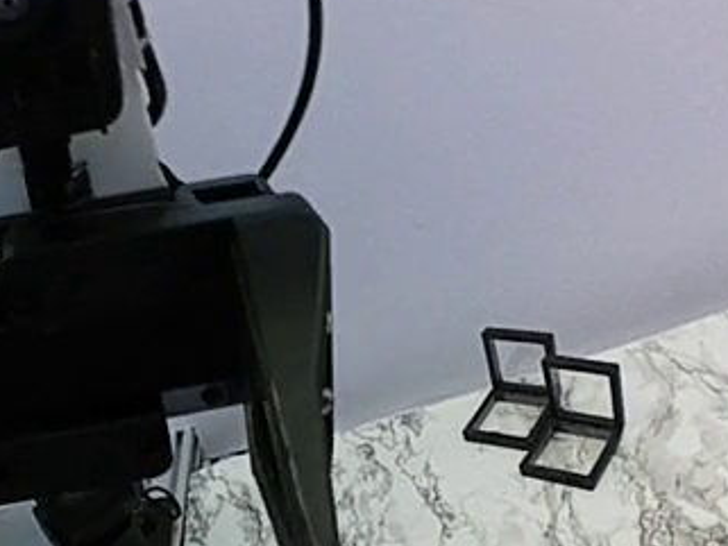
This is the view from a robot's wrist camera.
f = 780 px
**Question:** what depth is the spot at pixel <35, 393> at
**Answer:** It's 17.1 cm away.

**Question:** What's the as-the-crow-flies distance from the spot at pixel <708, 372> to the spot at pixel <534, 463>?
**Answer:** Estimated: 20.2 cm.

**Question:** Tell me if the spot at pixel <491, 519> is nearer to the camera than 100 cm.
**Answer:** Yes

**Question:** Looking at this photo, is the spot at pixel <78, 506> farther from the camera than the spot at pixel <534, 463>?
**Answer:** No

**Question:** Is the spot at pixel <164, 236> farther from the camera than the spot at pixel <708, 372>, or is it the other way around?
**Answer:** The spot at pixel <708, 372> sits farther back.

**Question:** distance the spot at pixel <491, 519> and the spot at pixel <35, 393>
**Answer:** Roughly 50.0 cm in a straight line.

